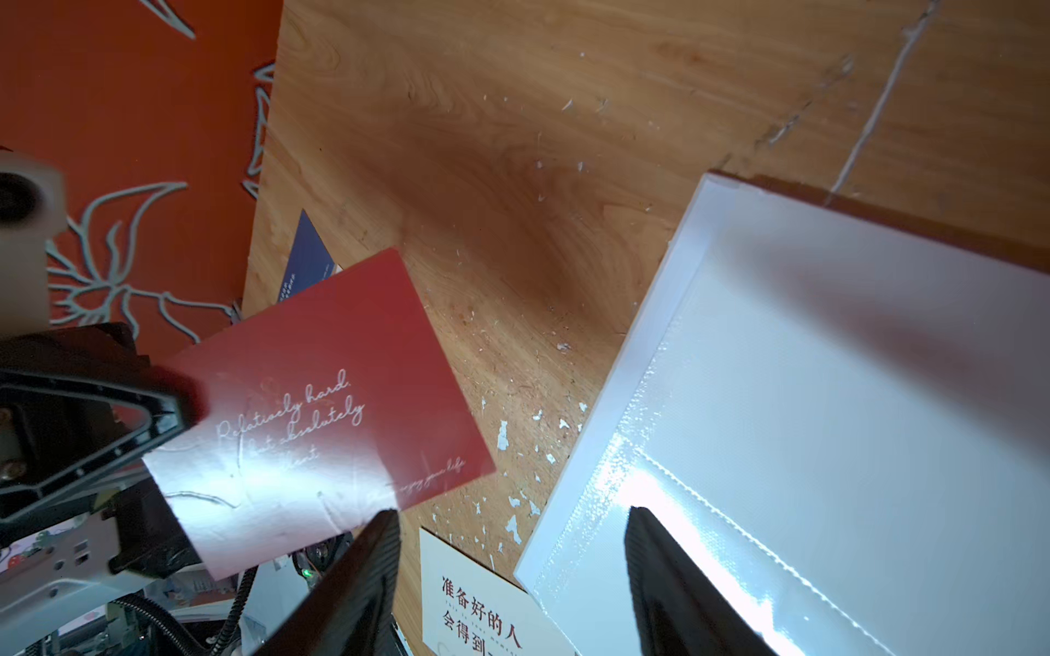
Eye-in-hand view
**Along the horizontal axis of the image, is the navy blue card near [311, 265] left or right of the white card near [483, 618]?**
left

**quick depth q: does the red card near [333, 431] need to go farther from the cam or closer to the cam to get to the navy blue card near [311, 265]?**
farther

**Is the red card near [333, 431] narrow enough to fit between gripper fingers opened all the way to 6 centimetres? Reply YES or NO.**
NO

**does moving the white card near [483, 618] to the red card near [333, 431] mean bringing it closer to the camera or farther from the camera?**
closer

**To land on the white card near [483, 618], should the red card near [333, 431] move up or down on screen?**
down

